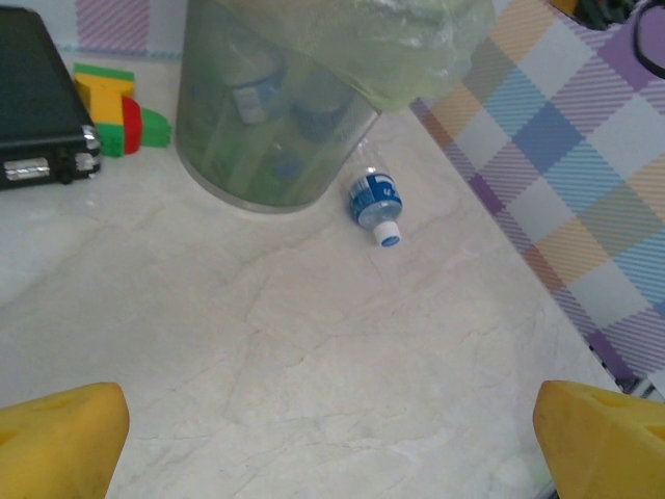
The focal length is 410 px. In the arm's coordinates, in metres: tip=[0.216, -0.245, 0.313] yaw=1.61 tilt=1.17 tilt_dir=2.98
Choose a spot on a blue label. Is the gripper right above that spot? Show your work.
Blue label: pixel (374, 198)
Where the gripper would land: below the picture
Error right in the picture ≈ 0.168 m
Error up in the picture ≈ 0.345 m
Picture right, in the arm's axes = (cos(yaw), sin(yaw)) = (cos(1.61), sin(1.61)) = (-0.039, 0.999)
Picture up, in the arm's axes = (-sin(yaw), cos(yaw)) = (-0.999, -0.039)
Move = error right × picture right + error up × picture up = 0.168 × (-0.039, 0.999) + 0.345 × (-0.999, -0.039) = (-0.351, 0.154) m
New position = tip + move = (0.216, -0.245) + (-0.351, 0.154) = (-0.135, -0.091) m
Length of the move = √((-0.351)² + 0.154²) = 0.383 m
Lined up (within 0.02 m)? 0.383 ≥ 0.02, so no
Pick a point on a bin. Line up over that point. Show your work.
Bin: pixel (261, 125)
Where the gripper would land: below the picture
Error right in the picture ≈ 0.001 m
Error up in the picture ≈ 0.308 m
Picture right, in the arm's axes = (cos(yaw), sin(yaw)) = (cos(1.61), sin(1.61)) = (-0.039, 0.999)
Picture up, in the arm's axes = (-sin(yaw), cos(yaw)) = (-0.999, -0.039)
Move = error right × picture right + error up × picture up = 0.001 × (-0.039, 0.999) + 0.308 × (-0.999, -0.039) = (-0.308, -0.011) m
New position = tip + move = (0.216, -0.245) + (-0.308, -0.011) = (-0.092, -0.256) m
Length of the move = √((-0.308)² + (-0.011)²) = 0.308 m
Lined up before the move (within 0.02 m)? 0.308 ≥ 0.02, so no
